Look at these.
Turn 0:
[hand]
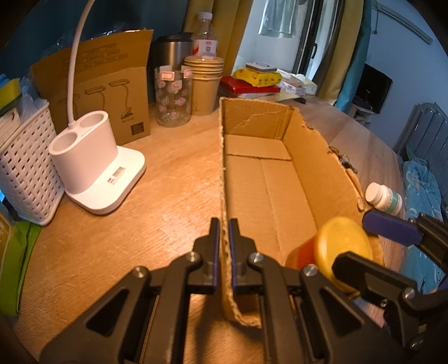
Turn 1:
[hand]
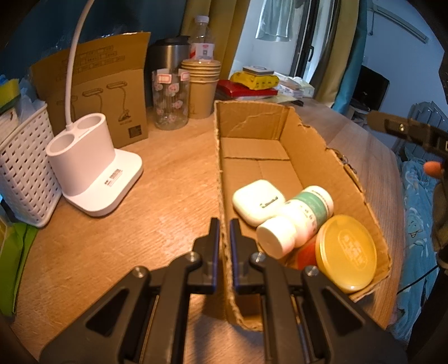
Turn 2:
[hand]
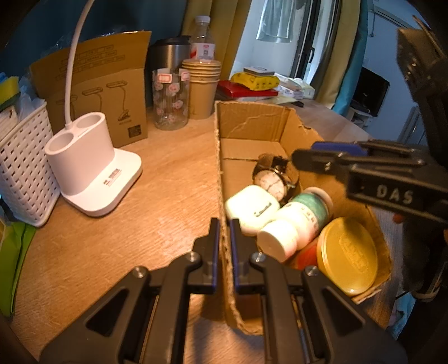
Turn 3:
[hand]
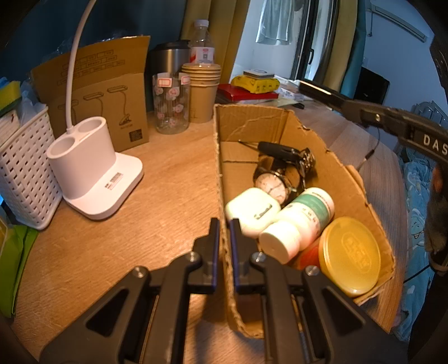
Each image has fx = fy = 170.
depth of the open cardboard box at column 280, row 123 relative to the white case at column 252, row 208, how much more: 4.1 inches
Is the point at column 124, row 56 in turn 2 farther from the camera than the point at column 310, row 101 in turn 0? no
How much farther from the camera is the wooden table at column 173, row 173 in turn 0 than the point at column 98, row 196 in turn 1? 2.3 inches
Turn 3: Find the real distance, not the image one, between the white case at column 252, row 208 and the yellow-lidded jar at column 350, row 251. 3.7 inches
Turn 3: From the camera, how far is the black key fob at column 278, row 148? 8.1 inches
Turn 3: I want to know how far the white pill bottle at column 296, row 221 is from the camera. 4.9 inches
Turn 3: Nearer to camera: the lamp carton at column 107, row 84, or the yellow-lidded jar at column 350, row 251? the yellow-lidded jar
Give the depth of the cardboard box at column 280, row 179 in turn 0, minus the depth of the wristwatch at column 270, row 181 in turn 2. 2.0 inches
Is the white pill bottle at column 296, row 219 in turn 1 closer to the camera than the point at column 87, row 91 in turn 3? yes
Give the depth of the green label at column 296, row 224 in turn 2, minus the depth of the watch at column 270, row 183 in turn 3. -1.8 inches
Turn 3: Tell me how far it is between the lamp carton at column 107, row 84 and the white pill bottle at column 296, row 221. 10.5 inches
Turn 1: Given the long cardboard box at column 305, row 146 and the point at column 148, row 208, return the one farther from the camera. the long cardboard box at column 305, row 146
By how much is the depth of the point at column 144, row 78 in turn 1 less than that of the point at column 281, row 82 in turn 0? 8.8 inches
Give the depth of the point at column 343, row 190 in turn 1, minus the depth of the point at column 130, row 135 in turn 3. -3.8 inches
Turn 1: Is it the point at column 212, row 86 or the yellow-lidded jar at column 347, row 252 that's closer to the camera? the yellow-lidded jar at column 347, row 252
